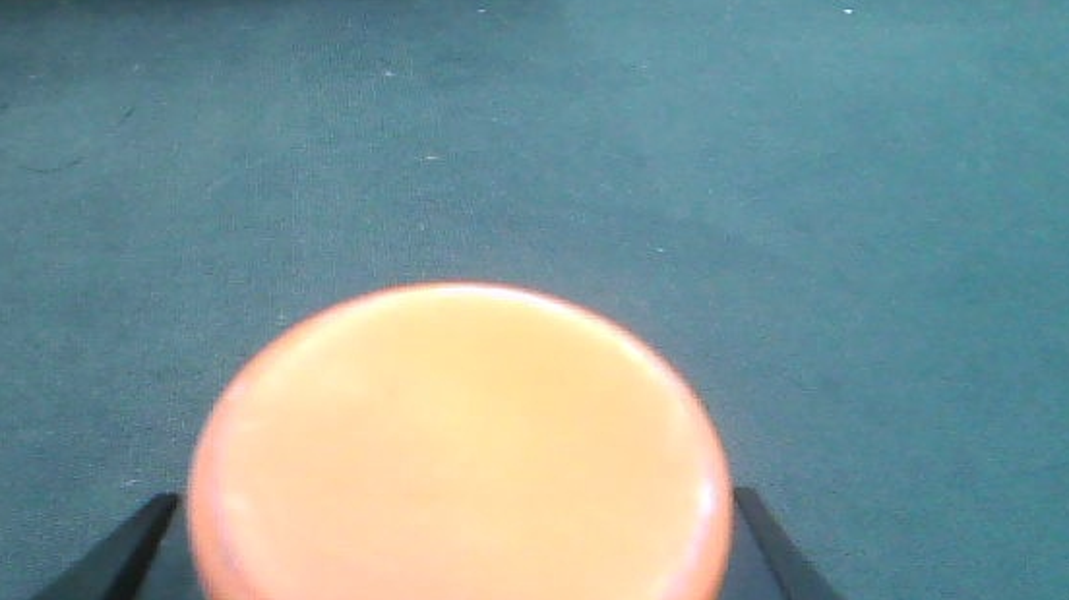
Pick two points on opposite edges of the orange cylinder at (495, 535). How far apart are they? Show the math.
Physical size ≈ 4.6 cm
Endpoints: (190, 535), (731, 535)
Apparent size = 731 - 190 = 541 px
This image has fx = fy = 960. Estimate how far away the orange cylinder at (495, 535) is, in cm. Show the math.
Depth = focal length × physical size / apparent size = 960 × 4.6 / 541 = 8.2 cm
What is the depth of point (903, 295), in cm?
56.4
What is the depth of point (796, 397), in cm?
50.6
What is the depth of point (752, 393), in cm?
50.7
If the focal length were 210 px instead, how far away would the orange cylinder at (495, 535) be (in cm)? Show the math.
Depth = focal length × physical size / apparent size = 210 × 4.6 / 541 = 1.8 cm
